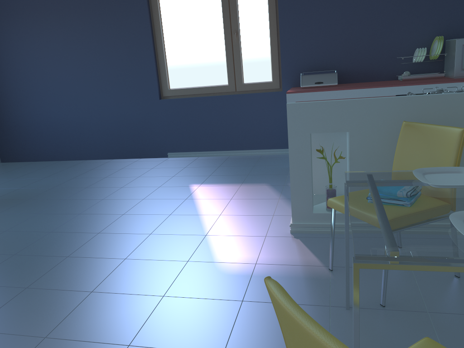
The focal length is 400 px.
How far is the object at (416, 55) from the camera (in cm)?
392.6
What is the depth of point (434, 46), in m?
3.854
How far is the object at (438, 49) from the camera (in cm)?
387.7
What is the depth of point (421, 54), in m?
3.897
